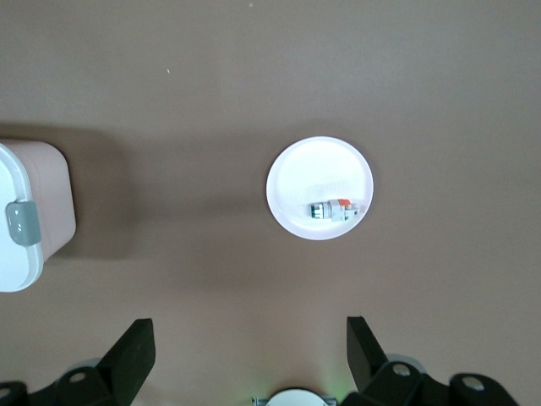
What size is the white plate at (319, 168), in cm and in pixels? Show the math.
Real size ≈ 18.7 cm
Edge pixels: (266, 188), (373, 188)
Size in the image = 373 − 266 = 107 px
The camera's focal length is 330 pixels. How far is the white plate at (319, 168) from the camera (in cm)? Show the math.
Depth = focal length × real size / size in the image = 330 × 18.7 / 107 = 57.7 cm
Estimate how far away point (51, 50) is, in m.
0.536
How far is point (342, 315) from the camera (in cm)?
66.4
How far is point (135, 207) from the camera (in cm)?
61.3
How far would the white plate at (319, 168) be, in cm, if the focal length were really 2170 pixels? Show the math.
Depth = focal length × real size / size in the image = 2170 × 18.7 / 107 = 379.2 cm
